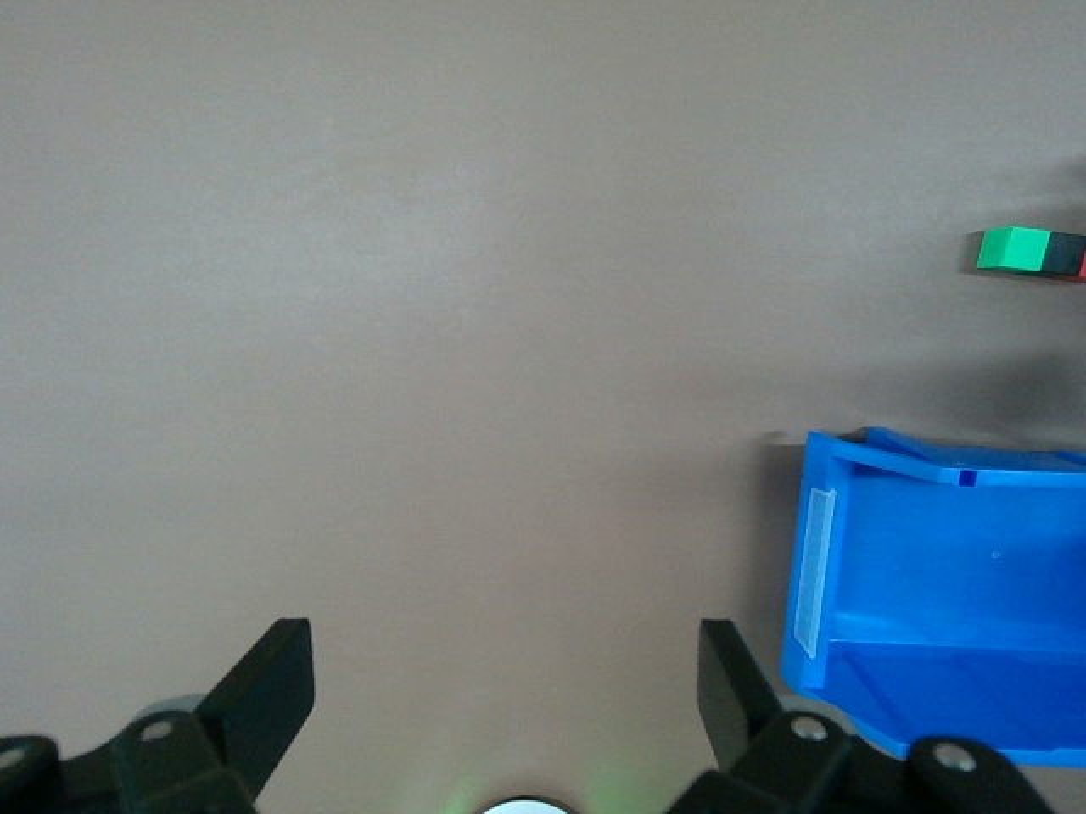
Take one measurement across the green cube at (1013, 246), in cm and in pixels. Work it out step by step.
Real span ~ 3.6 cm
Edge pixels: (1011, 269), (1015, 225)
Span in pixels = sqrt((1015 - 1011)**2 + (269 - 225)**2) = 44 px
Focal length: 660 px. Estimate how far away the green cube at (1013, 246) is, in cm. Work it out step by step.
Depth = focal length * real span / span in pixels = 660 * 3.6 / 44 = 54.0 cm
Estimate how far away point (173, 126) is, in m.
0.59
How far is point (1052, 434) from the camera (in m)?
0.61
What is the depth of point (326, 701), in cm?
68.9
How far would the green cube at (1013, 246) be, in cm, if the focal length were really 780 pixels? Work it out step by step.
Depth = focal length * real span / span in pixels = 780 * 3.6 / 44 = 63.8 cm
